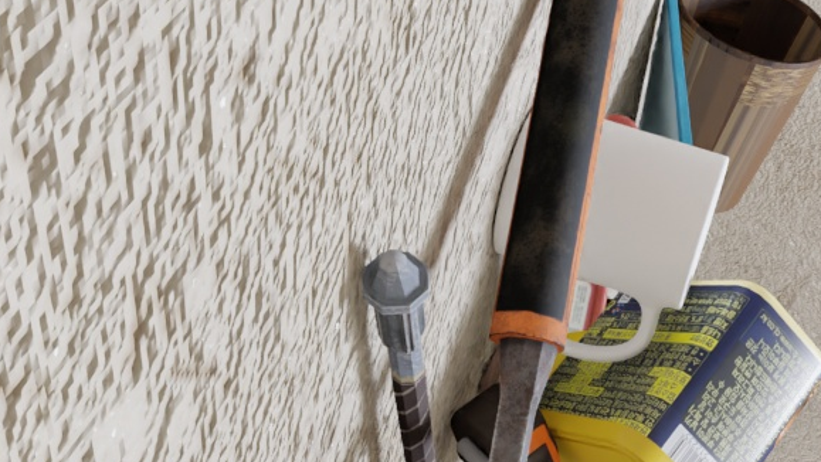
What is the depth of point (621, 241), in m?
0.570
